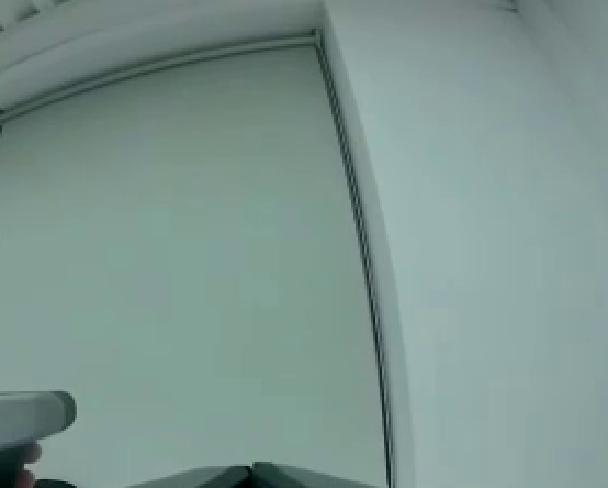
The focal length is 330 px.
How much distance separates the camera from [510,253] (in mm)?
991

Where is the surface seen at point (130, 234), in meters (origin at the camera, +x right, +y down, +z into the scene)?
(-0.667, -0.055, 1.181)

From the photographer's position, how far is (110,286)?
43.88 inches

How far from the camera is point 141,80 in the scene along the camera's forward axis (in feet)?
4.679

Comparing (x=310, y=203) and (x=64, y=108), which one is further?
(x=64, y=108)

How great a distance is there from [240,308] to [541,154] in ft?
3.981

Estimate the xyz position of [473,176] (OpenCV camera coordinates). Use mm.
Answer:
(554, -228, 1070)

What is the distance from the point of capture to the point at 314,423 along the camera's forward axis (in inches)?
39.36

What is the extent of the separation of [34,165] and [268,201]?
3.834 feet

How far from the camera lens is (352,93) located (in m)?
1.183

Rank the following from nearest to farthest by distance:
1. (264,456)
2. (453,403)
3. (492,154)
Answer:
(453,403)
(264,456)
(492,154)

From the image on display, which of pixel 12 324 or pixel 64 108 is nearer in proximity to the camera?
pixel 12 324

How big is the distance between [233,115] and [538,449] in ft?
5.313

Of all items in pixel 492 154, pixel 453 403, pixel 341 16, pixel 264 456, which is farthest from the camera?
pixel 341 16

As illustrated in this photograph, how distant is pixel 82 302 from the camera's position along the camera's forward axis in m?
1.092

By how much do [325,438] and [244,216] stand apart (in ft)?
2.734

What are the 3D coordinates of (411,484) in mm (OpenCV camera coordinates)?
(341, 681, 806)

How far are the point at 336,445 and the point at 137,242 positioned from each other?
40.82 inches

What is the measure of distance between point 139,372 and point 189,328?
0.829 feet

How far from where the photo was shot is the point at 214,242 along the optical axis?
117.8 cm

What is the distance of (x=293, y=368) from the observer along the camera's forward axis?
1.053m

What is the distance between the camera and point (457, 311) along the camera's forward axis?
932 mm

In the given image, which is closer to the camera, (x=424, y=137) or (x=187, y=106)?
(x=424, y=137)
